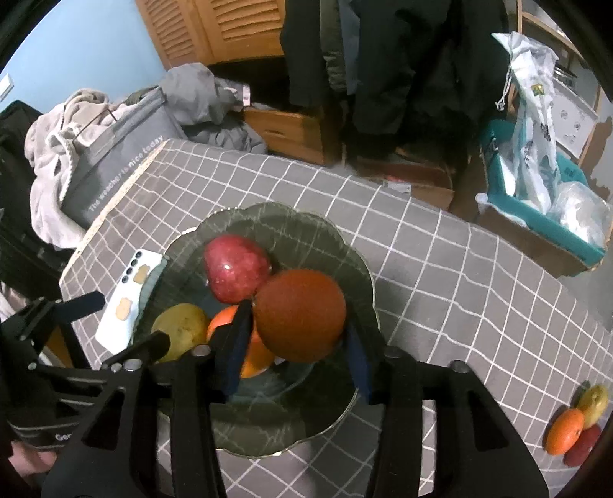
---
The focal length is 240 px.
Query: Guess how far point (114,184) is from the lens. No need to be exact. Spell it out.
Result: Three hundred eighty-one millimetres.
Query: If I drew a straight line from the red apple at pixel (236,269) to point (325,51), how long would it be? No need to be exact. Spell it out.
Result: Four hundred fifty-two millimetres.
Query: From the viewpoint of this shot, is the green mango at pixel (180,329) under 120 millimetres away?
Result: No.
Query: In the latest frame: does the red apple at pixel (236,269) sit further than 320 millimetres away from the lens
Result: No.
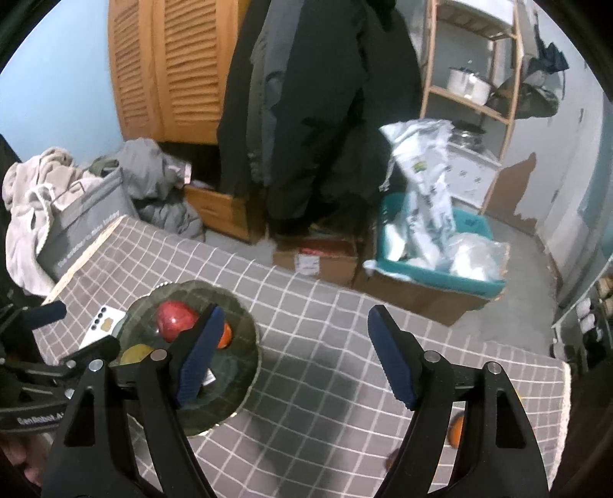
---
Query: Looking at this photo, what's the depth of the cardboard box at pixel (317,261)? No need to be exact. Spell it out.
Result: Seven hundred twenty-five millimetres.
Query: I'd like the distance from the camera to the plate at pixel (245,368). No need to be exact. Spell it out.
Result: Two hundred eighty-four millimetres.
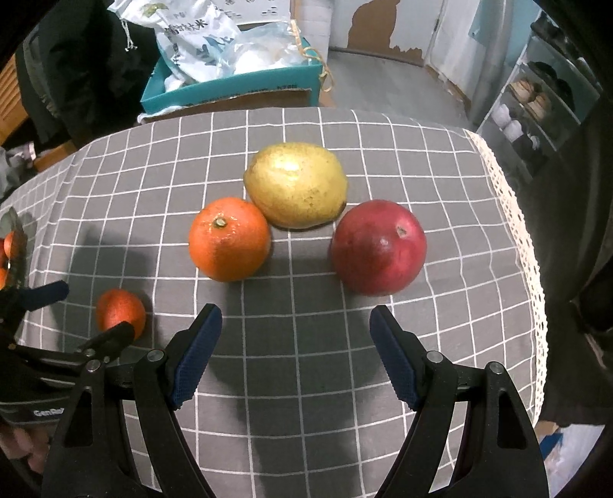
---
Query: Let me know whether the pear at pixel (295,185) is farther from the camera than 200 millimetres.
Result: No.
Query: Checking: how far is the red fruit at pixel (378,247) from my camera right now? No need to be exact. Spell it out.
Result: One hundred thirty-nine millimetres.
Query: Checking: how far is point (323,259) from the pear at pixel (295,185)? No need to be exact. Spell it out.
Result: Seventy-one millimetres.
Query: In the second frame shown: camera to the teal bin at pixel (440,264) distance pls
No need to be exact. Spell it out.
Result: Four hundred eighty-six millimetres.
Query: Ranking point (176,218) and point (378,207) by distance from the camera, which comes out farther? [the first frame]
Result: Point (176,218).
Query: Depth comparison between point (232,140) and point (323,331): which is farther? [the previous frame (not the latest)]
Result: Point (232,140).
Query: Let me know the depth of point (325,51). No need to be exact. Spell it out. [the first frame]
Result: Three hundred fifty millimetres.
